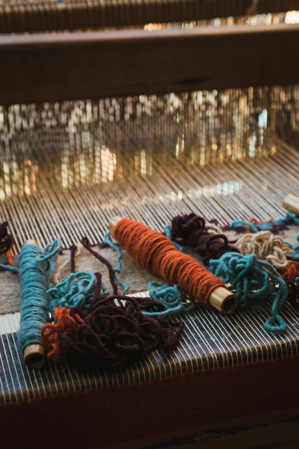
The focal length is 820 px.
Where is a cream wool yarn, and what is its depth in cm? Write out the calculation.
Location: (264, 247)
Edge pixels: (239, 238), (286, 256)
Apparent size = √((286 - 239)² + (256 - 238)²) = 50 px
Real size ≈ 4.6 cm
Distance from the camera = focal length × real size / apparent size = 820 × 4.6 / 50 = 75.4 cm
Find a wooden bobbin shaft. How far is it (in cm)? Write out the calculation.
Location: (33, 348)
Edge pixels: (30, 239), (34, 369)
Apparent size = √((34 - 30)² + (369 - 239)²) = 130 px
Real size ≈ 10.0 cm
Distance from the camera = focal length × real size / apparent size = 820 × 10.0 / 130 = 63.1 cm
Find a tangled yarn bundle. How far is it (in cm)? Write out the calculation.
Location: (110, 331)
Edge pixels: (42, 338), (182, 324)
Apparent size = √((182 - 42)² + (338 - 324)²) = 141 px
Real size ≈ 10.9 cm
Distance from the camera = focal length × real size / apparent size = 820 × 10.9 / 141 = 63.4 cm
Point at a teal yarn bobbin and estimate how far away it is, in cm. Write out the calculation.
Location: (35, 298)
Edge pixels: (29, 367), (36, 242)
Apparent size = √((36 - 29)² + (367 - 242)²) = 125 px
Real size ≈ 10.6 cm
Distance from the camera = focal length × real size / apparent size = 820 × 10.6 / 125 = 69.5 cm
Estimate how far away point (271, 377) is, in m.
0.667
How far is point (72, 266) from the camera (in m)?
0.761
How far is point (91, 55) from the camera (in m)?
0.957
